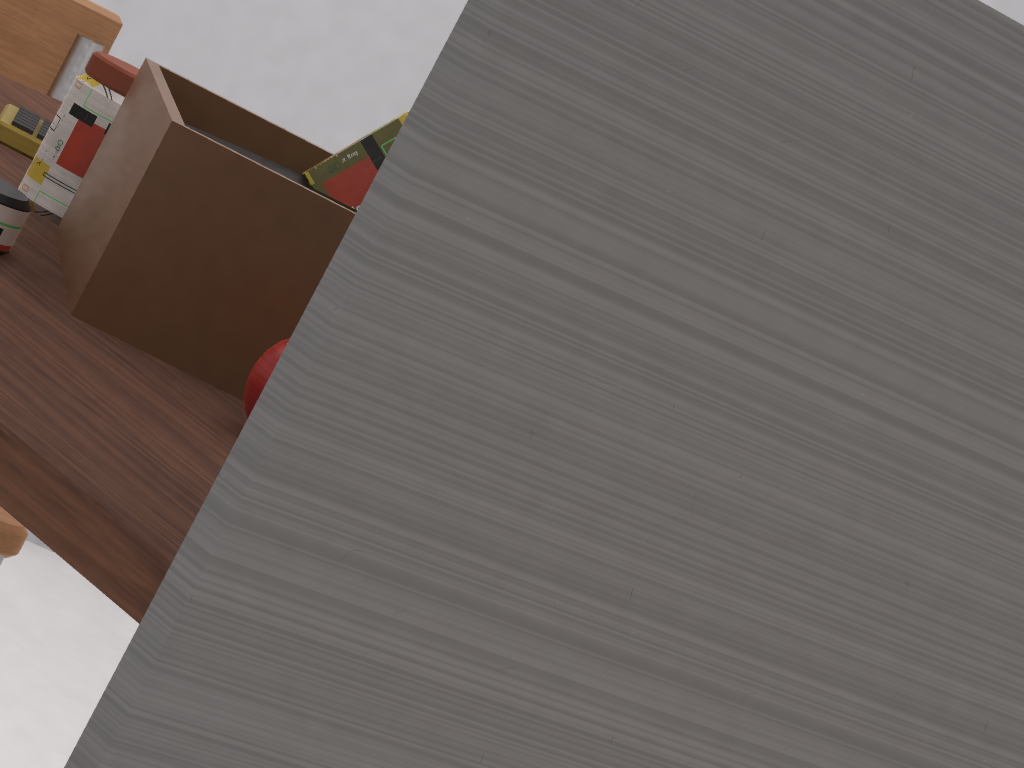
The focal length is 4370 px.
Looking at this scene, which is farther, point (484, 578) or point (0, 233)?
point (0, 233)

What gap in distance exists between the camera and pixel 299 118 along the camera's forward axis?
19.676 ft

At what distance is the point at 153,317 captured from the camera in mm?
2387

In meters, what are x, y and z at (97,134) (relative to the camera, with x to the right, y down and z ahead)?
(-0.255, -0.154, 2.692)

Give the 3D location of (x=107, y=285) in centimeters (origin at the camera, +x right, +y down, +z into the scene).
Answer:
(-22.0, -5.4, 238.0)

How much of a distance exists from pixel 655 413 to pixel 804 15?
0.190m

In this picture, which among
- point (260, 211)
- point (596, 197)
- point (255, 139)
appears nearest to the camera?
point (596, 197)

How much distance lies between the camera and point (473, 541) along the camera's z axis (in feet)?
6.274

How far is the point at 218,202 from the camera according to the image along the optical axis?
7.807 ft

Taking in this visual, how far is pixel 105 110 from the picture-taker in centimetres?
269.0

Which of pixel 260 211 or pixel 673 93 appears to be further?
pixel 260 211

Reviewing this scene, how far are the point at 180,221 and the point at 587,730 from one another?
0.500 m

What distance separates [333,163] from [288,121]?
3.415 metres

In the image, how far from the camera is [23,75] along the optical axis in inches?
155.20

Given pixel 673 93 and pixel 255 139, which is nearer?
pixel 673 93

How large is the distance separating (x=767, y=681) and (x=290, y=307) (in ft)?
1.484

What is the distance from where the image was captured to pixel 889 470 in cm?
205.0

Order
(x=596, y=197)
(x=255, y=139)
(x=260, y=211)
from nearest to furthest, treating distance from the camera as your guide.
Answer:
(x=596, y=197), (x=260, y=211), (x=255, y=139)

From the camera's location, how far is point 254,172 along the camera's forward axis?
93.67 inches

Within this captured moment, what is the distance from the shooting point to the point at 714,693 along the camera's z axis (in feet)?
6.697

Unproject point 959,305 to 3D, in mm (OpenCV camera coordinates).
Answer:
(208, -36, 2033)

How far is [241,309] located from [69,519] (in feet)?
1.608

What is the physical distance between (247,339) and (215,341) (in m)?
0.018
